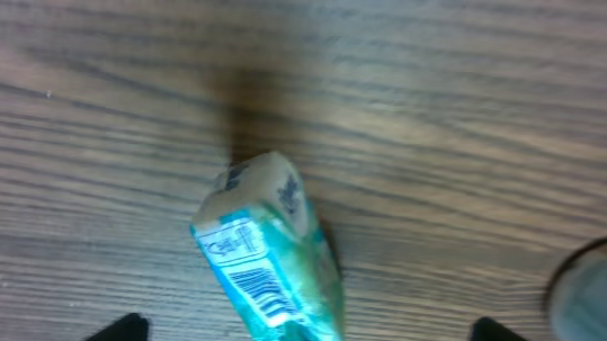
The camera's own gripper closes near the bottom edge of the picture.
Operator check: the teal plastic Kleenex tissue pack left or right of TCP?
left
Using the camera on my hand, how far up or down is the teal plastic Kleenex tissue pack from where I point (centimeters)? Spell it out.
two centimetres up
